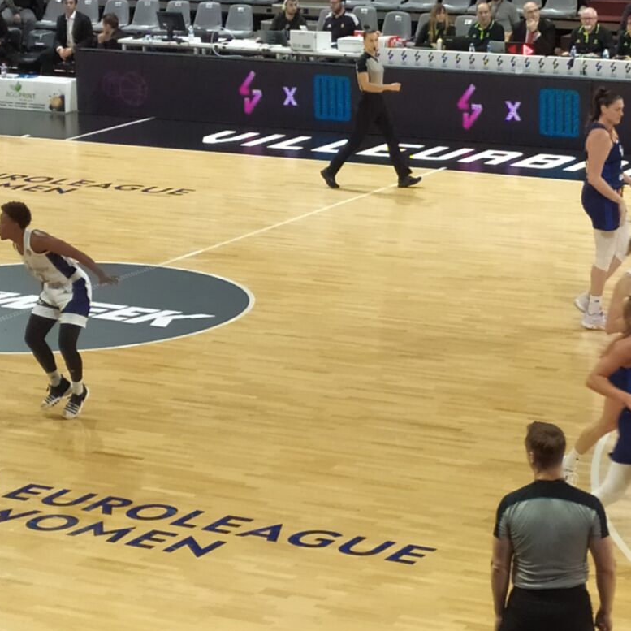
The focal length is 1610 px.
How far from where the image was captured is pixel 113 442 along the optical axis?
9.74 m

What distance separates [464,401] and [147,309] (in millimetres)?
3288

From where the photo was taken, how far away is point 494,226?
16102 millimetres

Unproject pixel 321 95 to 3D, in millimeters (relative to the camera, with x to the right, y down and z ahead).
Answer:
(86, -2924, 21391)

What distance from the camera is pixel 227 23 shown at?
24.8 metres

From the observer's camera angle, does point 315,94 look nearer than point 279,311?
No

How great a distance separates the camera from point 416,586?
765cm

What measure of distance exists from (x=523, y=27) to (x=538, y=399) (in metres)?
11.5

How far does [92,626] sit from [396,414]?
3.55m

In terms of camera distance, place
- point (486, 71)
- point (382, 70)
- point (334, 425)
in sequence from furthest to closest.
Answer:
1. point (486, 71)
2. point (382, 70)
3. point (334, 425)

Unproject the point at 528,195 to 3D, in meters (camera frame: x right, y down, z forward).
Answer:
(2.33, -1.31, 17.65)

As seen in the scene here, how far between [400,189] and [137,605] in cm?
1096

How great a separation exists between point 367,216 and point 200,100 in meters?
6.52

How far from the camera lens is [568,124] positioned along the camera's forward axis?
20.1 meters

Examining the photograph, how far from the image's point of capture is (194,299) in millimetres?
13162

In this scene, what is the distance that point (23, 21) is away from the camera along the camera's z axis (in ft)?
85.3

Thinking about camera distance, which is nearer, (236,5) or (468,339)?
(468,339)

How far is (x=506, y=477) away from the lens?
9.16 meters

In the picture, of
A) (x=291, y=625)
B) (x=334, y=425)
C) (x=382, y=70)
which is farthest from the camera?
(x=382, y=70)

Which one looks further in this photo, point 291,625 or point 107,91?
point 107,91

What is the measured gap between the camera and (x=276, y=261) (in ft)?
47.5

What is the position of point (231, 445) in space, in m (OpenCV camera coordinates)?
(-0.51, 0.78, 9.71)

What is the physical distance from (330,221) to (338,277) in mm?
2402
